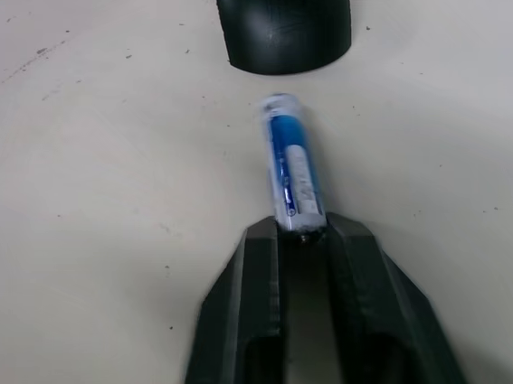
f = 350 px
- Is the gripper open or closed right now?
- The gripper looks mostly closed, with its fingertips close together at the end of the small cylinder.
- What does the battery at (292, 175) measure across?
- Approximately 0.5 inches.
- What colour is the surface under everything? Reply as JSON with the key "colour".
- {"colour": "white"}
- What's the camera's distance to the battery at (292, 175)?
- Approximately 3.8 inches.
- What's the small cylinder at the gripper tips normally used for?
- It looks like a battery, normally used to power small electronic devices.
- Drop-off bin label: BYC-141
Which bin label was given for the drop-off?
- BYC-141
